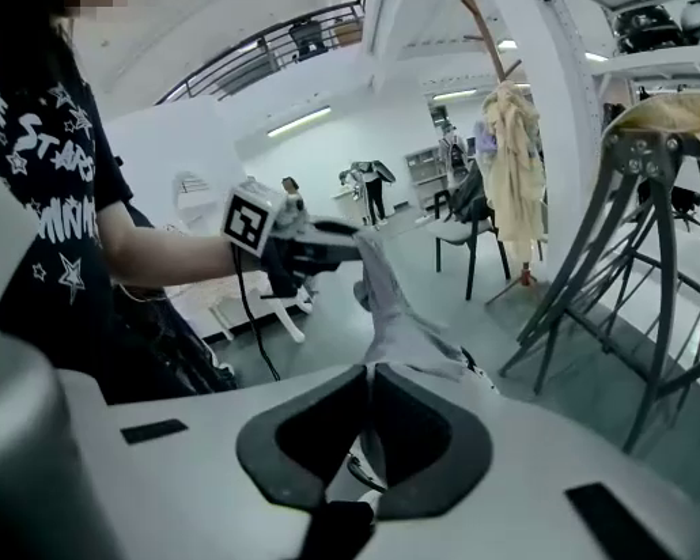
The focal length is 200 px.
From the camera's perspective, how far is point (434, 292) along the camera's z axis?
1.416m

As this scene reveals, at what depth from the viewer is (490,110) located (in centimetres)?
50.8

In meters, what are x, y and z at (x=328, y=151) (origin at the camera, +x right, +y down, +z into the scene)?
(-0.464, -2.440, 3.508)

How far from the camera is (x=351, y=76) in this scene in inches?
94.89

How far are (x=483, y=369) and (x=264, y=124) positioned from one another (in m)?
4.540

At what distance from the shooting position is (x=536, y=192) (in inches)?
21.97

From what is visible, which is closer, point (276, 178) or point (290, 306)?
point (290, 306)

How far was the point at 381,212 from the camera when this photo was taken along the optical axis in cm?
336.3

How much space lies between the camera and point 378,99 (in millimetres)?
3057

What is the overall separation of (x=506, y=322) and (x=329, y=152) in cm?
393.5

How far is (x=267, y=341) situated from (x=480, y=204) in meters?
1.924

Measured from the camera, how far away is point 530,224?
65.3 cm

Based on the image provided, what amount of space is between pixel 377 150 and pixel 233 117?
8.657 feet

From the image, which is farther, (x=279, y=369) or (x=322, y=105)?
(x=322, y=105)

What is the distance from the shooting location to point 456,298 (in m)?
1.264

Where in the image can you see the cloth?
(396, 307)

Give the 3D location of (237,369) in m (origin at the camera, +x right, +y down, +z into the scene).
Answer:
(-0.965, 0.759, 1.604)
